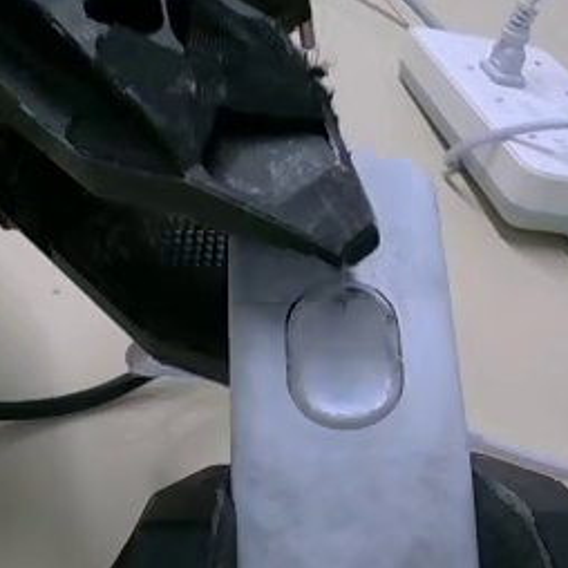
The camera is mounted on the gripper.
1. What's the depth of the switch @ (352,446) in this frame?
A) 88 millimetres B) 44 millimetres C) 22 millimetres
A) 88 millimetres
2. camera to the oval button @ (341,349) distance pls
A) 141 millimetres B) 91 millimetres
B) 91 millimetres
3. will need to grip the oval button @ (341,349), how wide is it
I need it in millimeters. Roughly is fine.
11 millimetres.
